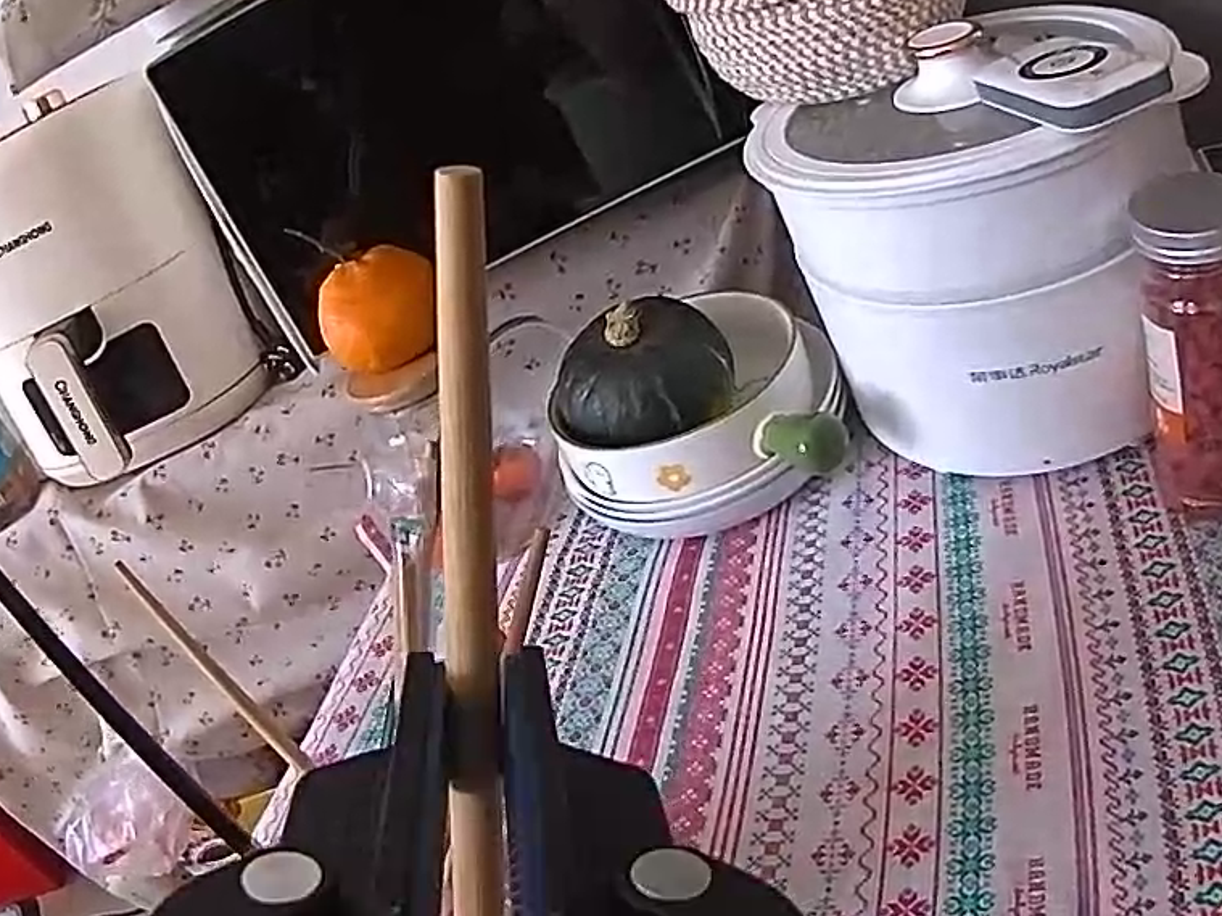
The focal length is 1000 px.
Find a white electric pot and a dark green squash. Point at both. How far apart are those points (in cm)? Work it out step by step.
White electric pot: at (955, 231), depth ≈ 37.2 cm
Dark green squash: at (651, 369), depth ≈ 51.9 cm
Difference in the image plane ≈ 11.7 cm
Depth difference = 51.9 - 37.2 = 14.7 cm
Straight-line distance = sqrt(difference in the image plane^2 + depth difference^2) = sqrt(11.7^2 + 14.7^2) = 18.8 cm
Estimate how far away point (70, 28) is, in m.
0.533
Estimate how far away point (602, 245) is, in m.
0.736
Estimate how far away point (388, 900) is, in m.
0.079
